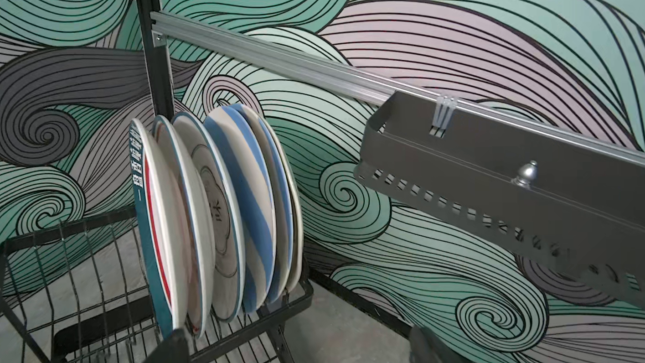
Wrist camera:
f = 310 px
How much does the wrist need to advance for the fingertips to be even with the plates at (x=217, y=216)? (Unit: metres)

0.150 m forward.

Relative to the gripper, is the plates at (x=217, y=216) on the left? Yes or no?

Yes.

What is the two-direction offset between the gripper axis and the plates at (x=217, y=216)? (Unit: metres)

0.063 m left, then 0.060 m down.

